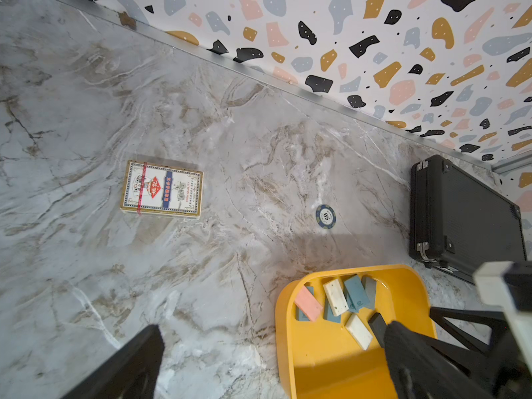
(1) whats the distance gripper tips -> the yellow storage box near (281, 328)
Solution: I'd put it at 19.4 cm.
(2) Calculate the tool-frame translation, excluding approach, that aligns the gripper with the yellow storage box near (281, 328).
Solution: You'd move 0.9 cm right and 15.4 cm down.
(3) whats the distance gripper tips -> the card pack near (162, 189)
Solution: I'd put it at 23.9 cm.
